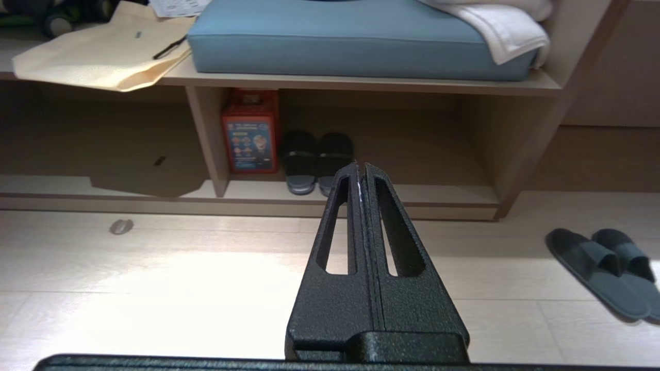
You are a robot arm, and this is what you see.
the spot at pixel (313, 158) distance from viewpoint: 101.7 centimetres
nearer of the spot at pixel (481, 36) and the spot at pixel (631, 240): the spot at pixel (481, 36)
the spot at pixel (218, 167) → the spot at pixel (512, 47) length: 72.7 centimetres
the spot at pixel (512, 47) range from camera: 66.0 centimetres
